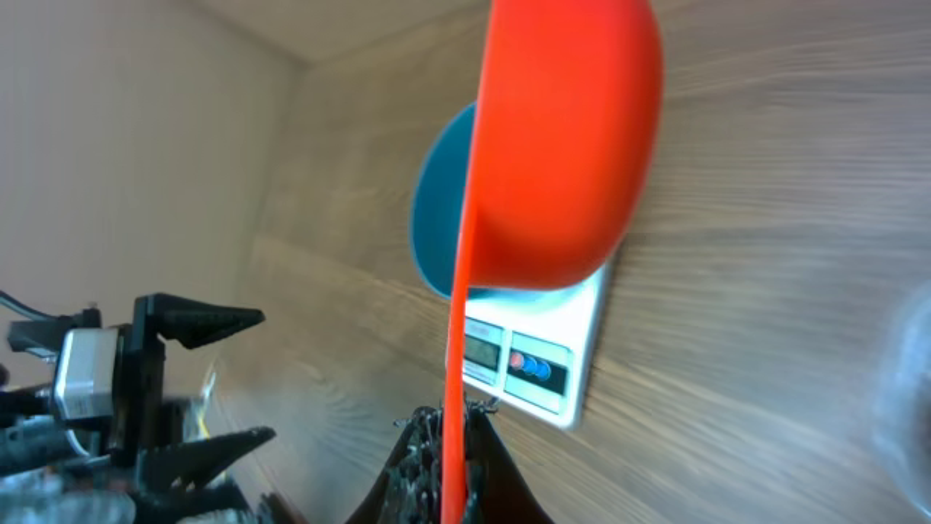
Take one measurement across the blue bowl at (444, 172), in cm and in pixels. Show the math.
Real span ≈ 13.8 cm
Edge pixels: (427, 283), (448, 124)
Apparent span = √((448 − 427)² + (283 − 124)²) = 160 px
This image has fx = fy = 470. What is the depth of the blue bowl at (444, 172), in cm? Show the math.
Distance = focal length × real span / apparent span = 470 × 13.8 / 160 = 40.5 cm
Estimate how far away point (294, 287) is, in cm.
80.9
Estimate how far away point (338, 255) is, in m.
0.722
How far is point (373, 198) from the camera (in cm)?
68.7
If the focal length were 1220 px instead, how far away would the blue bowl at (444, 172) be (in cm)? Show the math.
Distance = focal length × real span / apparent span = 1220 × 13.8 / 160 = 105.2 cm
